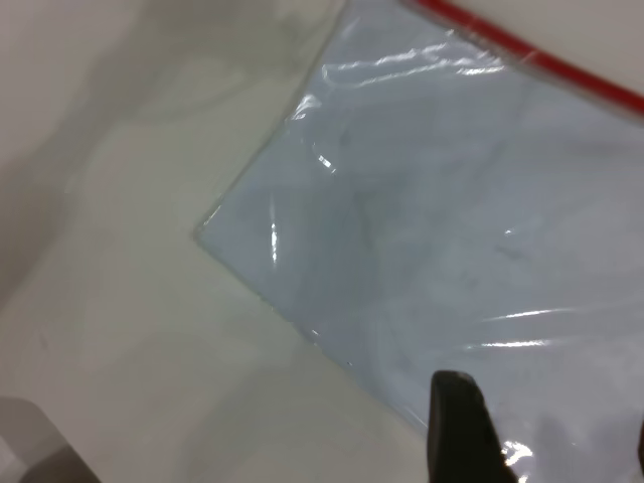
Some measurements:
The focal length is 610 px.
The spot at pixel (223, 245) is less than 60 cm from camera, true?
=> yes
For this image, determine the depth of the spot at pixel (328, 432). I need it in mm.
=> roughly 360 mm
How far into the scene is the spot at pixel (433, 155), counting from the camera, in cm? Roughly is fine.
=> roughly 39 cm
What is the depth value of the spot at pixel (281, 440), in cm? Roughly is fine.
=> roughly 37 cm
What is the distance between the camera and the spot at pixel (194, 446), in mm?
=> roughly 392 mm
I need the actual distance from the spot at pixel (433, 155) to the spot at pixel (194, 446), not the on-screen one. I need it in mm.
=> roughly 239 mm
